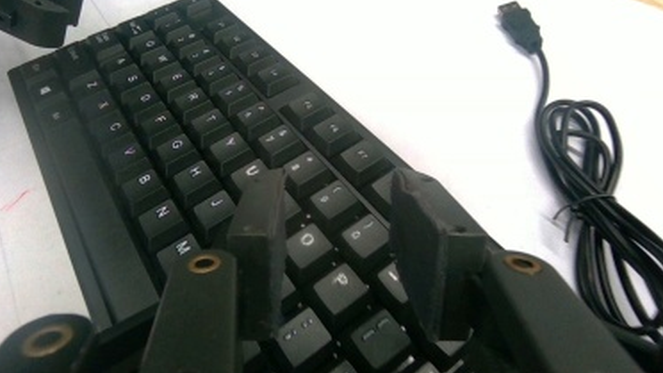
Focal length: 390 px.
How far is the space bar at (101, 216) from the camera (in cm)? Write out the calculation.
Actual span ≈ 1.5 cm
Edge pixels: (79, 227), (116, 210)
Span in the image = √((116 - 79)² + (227 - 210)²) = 41 px
Depth = focal length × actual span / span in the image = 390 × 1.5 / 41 = 14.3 cm
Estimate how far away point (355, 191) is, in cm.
14.9
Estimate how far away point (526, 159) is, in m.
0.181
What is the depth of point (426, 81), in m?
0.216
